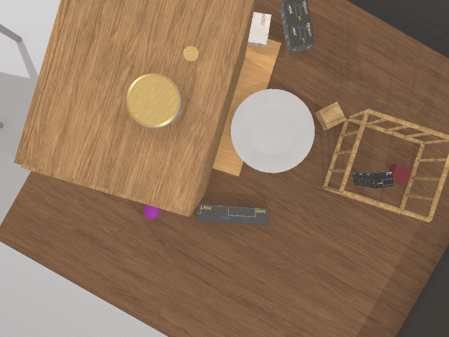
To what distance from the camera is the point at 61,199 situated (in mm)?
1338

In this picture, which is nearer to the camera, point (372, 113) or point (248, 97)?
point (372, 113)

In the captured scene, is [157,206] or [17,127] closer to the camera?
[157,206]

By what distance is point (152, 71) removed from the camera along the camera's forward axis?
77.4 centimetres

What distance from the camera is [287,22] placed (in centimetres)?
125.8

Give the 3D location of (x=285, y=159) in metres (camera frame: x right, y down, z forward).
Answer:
(0.171, -0.026, 1.324)

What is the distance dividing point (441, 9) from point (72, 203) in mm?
1124

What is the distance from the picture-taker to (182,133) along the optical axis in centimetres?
77.5

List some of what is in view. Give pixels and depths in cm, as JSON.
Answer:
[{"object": "box", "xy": [259, 29], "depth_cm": 130.3}, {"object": "coin", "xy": [191, 53], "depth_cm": 77.2}]

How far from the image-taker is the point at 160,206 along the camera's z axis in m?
0.78

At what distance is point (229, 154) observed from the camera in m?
1.33

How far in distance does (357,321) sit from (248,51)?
819 mm

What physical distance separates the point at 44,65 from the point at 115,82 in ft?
0.39

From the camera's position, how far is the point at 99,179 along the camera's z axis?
0.78m

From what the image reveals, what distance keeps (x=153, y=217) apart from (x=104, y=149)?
1.826 ft

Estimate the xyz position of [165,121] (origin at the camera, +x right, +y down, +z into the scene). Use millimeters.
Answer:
(-92, -74, 740)

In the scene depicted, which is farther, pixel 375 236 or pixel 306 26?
pixel 375 236

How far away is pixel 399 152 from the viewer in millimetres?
1337
